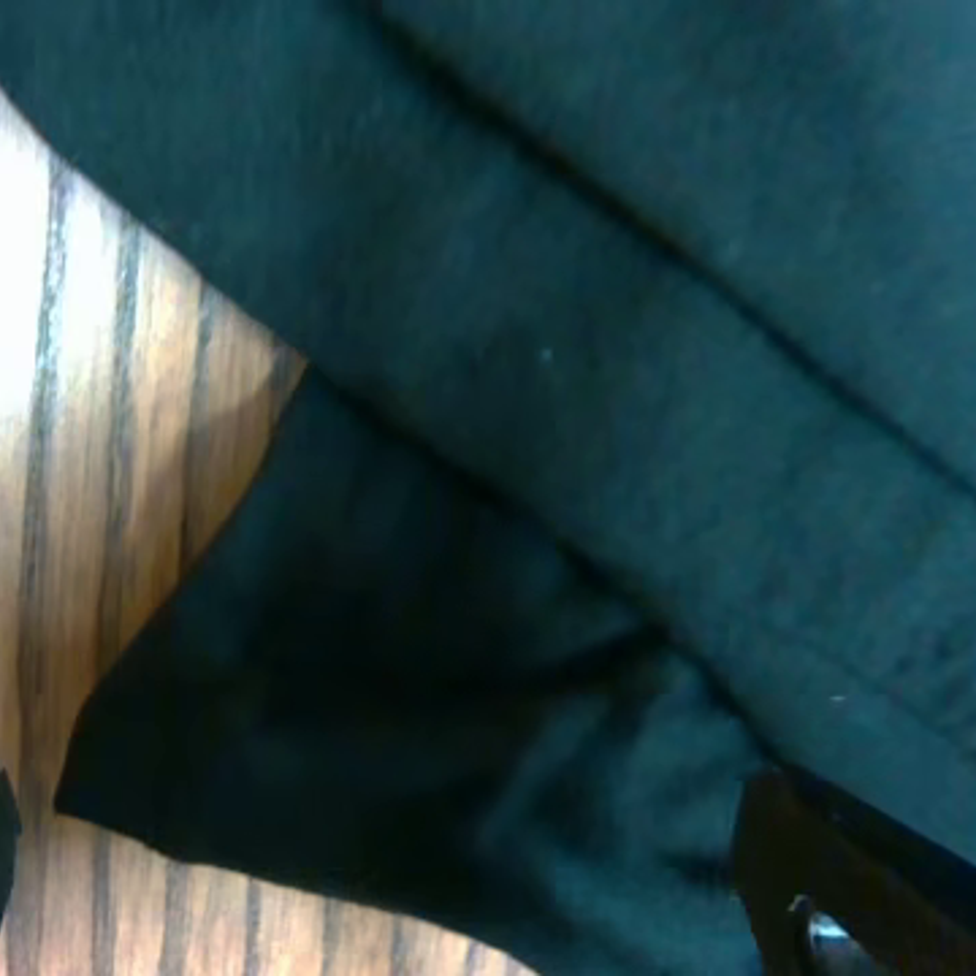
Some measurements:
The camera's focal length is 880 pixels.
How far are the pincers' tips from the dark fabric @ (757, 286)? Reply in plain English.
The gap is 7.5 cm.
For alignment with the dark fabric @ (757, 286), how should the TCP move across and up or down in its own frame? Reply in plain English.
Go 4.6 cm right and 4.9 cm up.
